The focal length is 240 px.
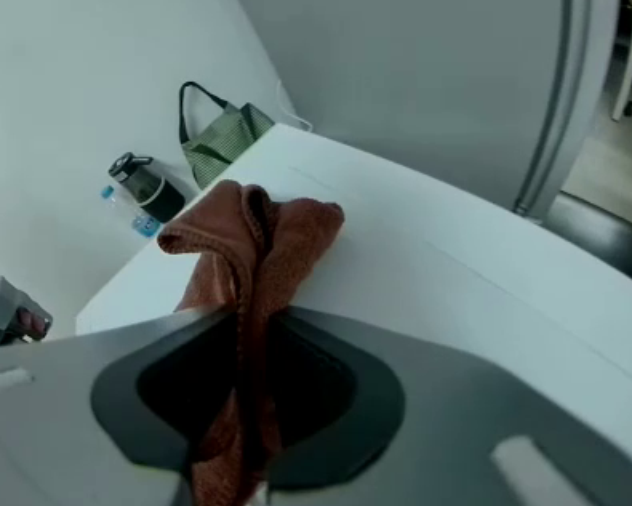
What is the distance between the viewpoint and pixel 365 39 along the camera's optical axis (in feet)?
0.93

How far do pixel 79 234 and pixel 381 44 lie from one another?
78.9 centimetres

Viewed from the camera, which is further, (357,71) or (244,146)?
(244,146)

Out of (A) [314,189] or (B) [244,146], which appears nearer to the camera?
(A) [314,189]

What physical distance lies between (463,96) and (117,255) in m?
0.86

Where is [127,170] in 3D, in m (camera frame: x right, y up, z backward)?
(-0.389, 0.153, -0.383)

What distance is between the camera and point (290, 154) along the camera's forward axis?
0.623ft

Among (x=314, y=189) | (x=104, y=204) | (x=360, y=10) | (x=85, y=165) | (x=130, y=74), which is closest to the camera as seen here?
(x=314, y=189)

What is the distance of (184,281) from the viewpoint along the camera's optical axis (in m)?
0.17

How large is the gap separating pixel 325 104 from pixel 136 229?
1.812 ft

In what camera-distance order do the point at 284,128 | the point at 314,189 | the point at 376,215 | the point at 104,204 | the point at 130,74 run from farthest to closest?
1. the point at 104,204
2. the point at 130,74
3. the point at 284,128
4. the point at 314,189
5. the point at 376,215

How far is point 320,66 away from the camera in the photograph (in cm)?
36.8

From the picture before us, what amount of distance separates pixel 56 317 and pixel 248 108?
2.867 feet

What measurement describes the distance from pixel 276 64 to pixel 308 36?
120 mm

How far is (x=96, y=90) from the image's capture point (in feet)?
0.95

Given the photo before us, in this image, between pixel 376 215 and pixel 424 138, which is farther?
pixel 424 138

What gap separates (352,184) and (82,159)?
1.932 ft

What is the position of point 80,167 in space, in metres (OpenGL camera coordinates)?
(-0.523, 0.162, -0.359)

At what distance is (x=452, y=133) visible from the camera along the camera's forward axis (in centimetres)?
37.3

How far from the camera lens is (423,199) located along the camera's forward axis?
0.14m

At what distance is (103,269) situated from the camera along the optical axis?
545mm

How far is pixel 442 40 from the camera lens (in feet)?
0.78

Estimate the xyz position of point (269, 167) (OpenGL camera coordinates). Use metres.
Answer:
(-0.038, 0.071, -0.191)
